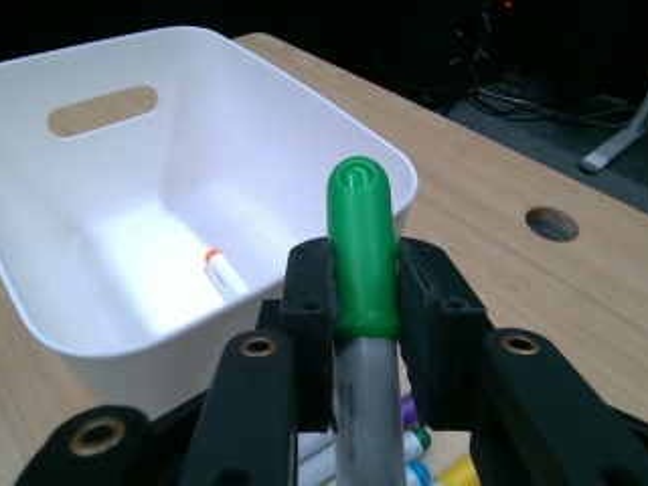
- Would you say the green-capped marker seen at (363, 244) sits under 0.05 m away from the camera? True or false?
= False.
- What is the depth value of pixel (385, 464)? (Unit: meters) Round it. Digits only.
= 0.08
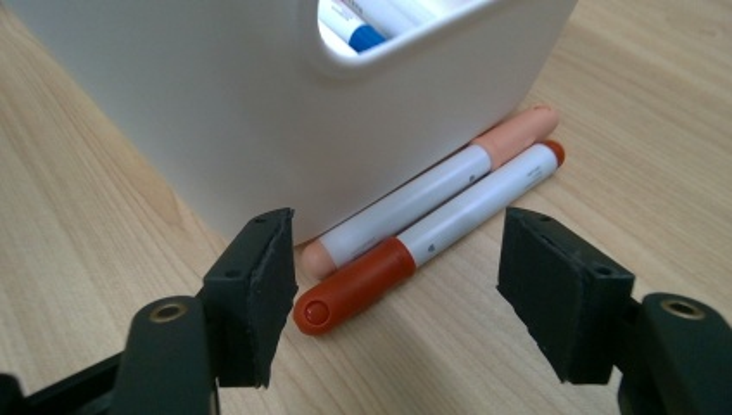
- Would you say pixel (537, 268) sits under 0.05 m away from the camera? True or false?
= False.
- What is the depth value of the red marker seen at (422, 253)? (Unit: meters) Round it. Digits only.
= 0.14
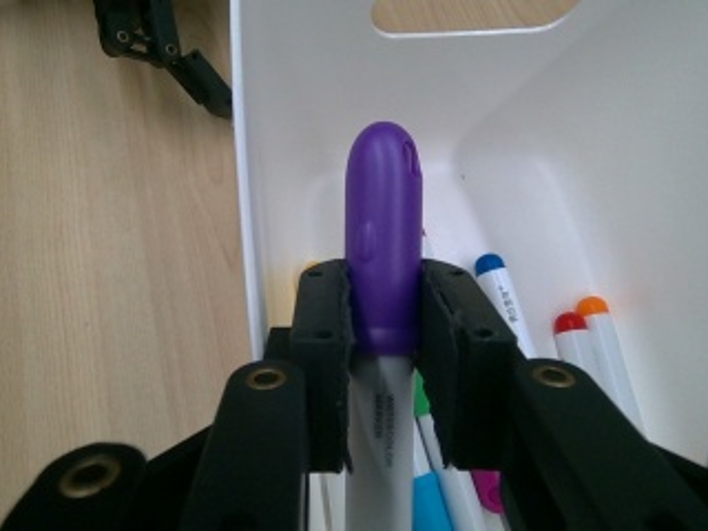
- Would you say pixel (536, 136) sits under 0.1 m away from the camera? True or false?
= False.
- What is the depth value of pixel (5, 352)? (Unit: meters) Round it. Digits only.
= 0.22
